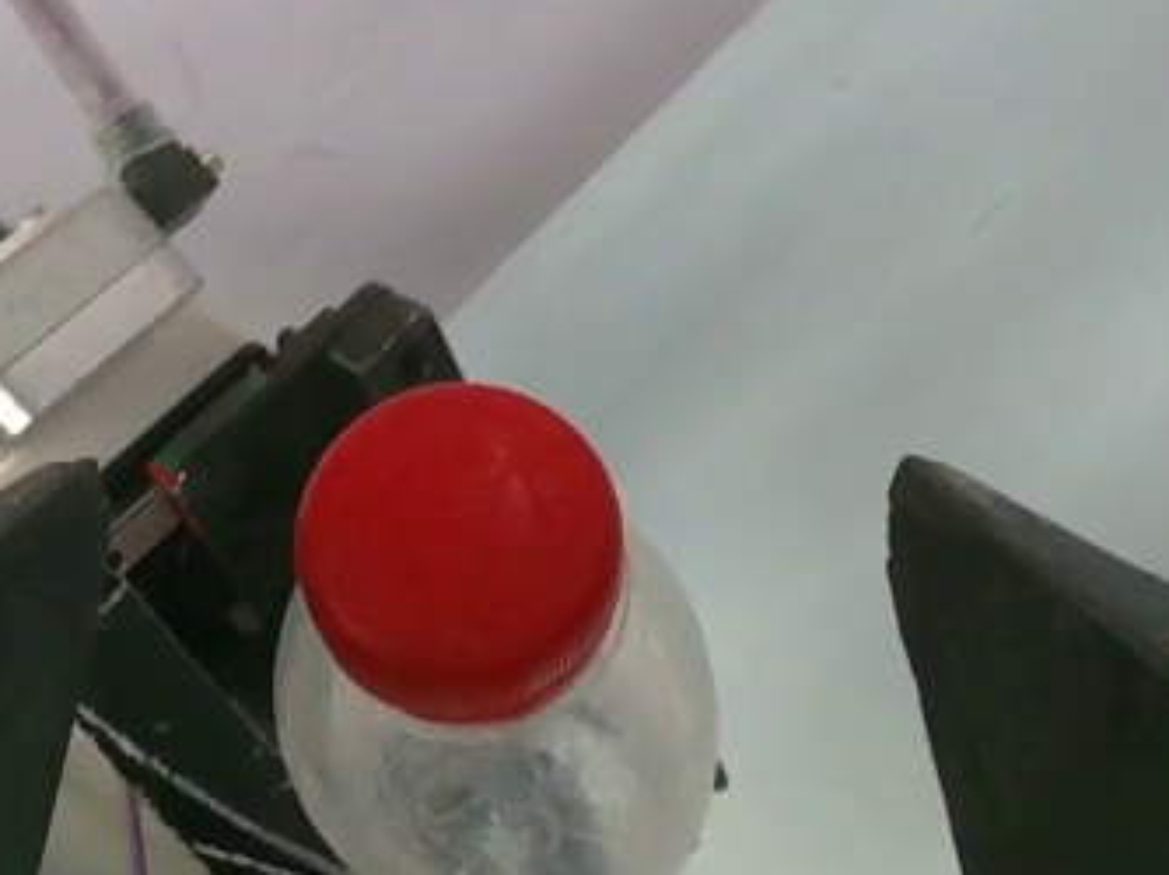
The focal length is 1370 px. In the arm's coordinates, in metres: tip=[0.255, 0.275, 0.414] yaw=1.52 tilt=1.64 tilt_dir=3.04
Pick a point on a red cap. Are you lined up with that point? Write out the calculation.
Red cap: pixel (463, 516)
Going straight down, the gripper lands at: (494, 485)
Error right in the picture ≈ 0.006 m (measured parallel to the ground, though from here the point appears left of the landing spot)
Error up in the picture ≈ -0.015 m
Picture right, in the arm's axes = (cos(yaw), sin(yaw)) = (cos(1.52), sin(1.52)) = (0.051, 0.999)
Picture up, in the arm's axes = (-sin(yaw), cos(yaw)) = (-0.999, 0.051)
Move = error right × picture right + error up × picture up = 0.006 × (0.051, 0.999) + (-0.015) × (-0.999, 0.051) = (0.015, 0.005) m
New position = tip + move = (0.255, 0.275) + (0.015, 0.005) = (0.270, 0.280) m
Length of the move = √(0.015² + 0.005²) = 0.016 m
Lined up (within 0.02 m)? 0.016 < 0.02, so yes
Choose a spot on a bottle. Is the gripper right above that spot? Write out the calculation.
Bottle: pixel (495, 698)
Going straight down, the gripper lands at: (494, 485)
Error right in the picture ≈ 0.002 m
Error up in the picture ≈ -0.029 m
Picture right, in the arm's axes = (cos(yaw), sin(yaw)) = (cos(1.52), sin(1.52)) = (0.051, 0.999)
Picture up, in the arm's axes = (-sin(yaw), cos(yaw)) = (-0.999, 0.051)
Move = error right × picture right + error up × picture up = 0.002 × (0.051, 0.999) + (-0.029) × (-0.999, 0.051) = (0.029, 0.001) m
New position = tip + move = (0.255, 0.275) + (0.029, 0.001) = (0.284, 0.276) m
Length of the move = √(0.029² + 0.001²) = 0.029 m
Lined up (within 0.02 m)? 0.029 ≥ 0.02, so no
